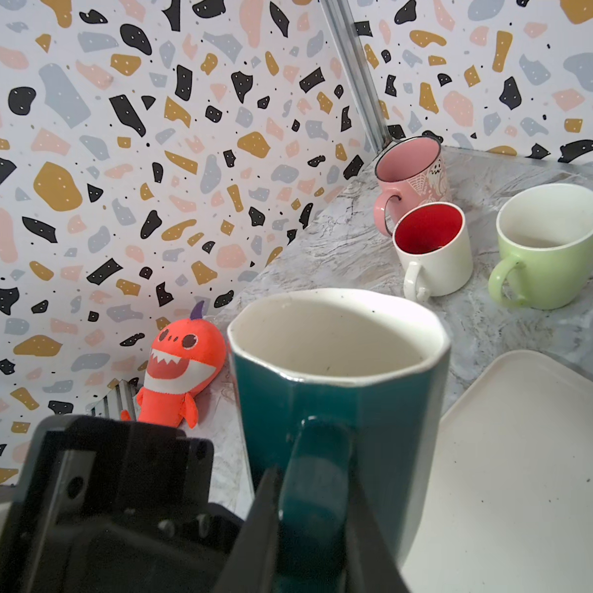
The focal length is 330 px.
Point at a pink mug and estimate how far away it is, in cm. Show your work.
Position in the image: (421, 190)
Edges: (381, 189), (446, 178)
Size in pixels = √((446 - 381)² + (189 - 178)²) = 66 px
Real size ≈ 8.1 cm
Depth = focal length · real size / size in pixels = 330 · 8.1 / 66 = 40.5 cm
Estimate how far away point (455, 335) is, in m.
0.39
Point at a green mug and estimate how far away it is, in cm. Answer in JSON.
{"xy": [549, 223], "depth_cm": 33.8}
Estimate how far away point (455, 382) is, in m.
0.36
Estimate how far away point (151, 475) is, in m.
0.13
